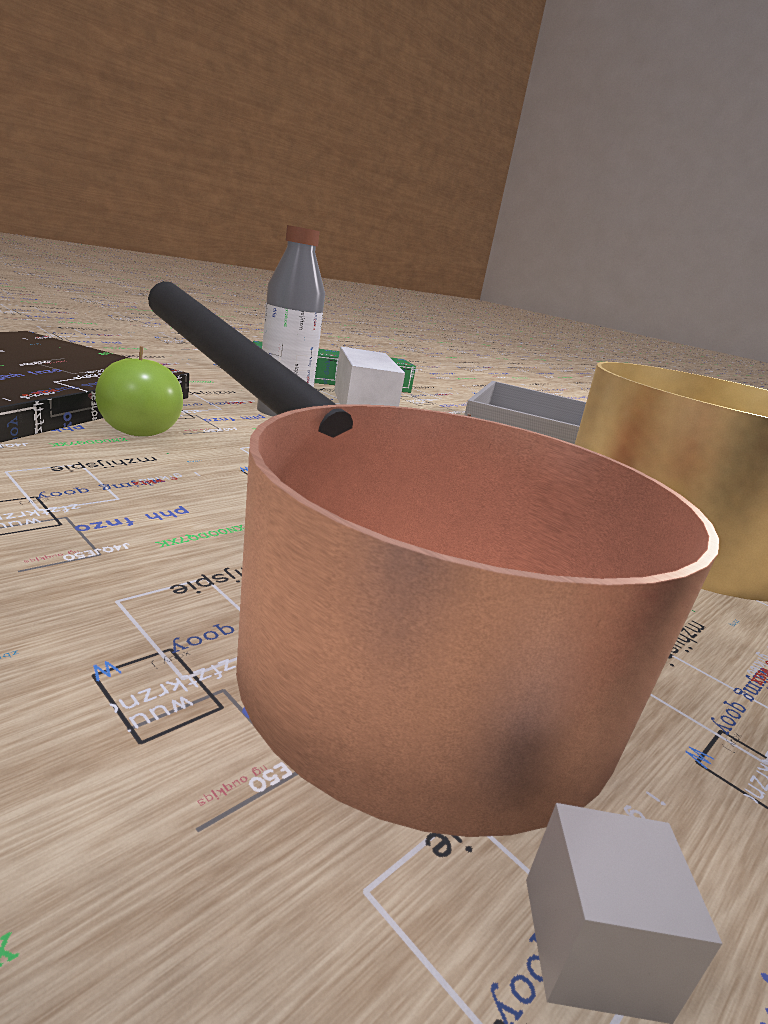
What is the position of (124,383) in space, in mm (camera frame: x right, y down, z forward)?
(-190, -94, 436)

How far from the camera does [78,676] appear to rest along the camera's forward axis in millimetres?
222

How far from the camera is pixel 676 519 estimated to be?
9.19 inches

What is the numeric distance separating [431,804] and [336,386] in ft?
1.967

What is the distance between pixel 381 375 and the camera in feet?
2.057

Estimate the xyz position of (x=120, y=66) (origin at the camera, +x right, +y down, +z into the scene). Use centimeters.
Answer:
(-104.6, -176.9, 236.5)

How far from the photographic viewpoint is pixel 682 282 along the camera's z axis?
3469 millimetres

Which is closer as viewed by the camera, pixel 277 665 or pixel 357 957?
pixel 357 957

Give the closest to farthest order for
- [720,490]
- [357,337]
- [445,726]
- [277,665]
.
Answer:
[445,726] → [277,665] → [720,490] → [357,337]

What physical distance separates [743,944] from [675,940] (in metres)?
0.056

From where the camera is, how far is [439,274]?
4058 mm

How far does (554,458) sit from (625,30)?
442.0 centimetres

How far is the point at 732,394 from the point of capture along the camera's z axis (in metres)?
0.516

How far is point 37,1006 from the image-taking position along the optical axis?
13.0 cm

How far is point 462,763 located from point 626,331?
159.46 inches

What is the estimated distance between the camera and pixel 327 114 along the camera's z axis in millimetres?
3047

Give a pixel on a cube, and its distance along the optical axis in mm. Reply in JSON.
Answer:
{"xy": [617, 915], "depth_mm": 138}

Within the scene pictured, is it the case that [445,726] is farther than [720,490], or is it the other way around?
[720,490]

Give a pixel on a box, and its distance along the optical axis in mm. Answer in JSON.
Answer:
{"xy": [368, 378], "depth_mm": 626}
